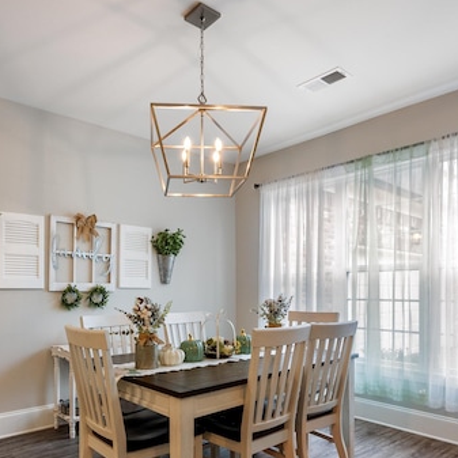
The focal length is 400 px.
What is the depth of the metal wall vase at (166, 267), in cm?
435.2
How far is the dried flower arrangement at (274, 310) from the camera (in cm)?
290.4
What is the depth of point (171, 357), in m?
2.328
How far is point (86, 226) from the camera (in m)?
3.801
